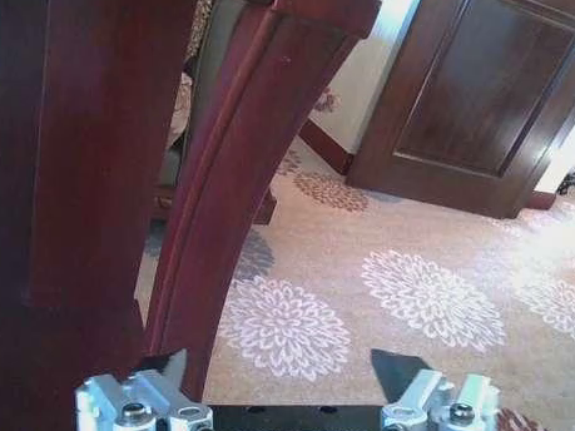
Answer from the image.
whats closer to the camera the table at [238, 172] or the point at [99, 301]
That's the table at [238, 172].
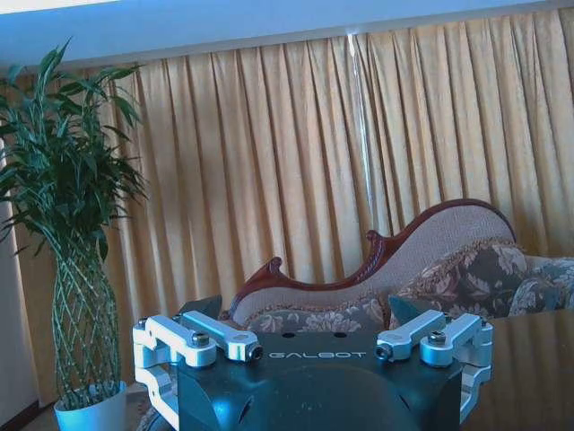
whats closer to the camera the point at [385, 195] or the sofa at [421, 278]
That's the sofa at [421, 278].
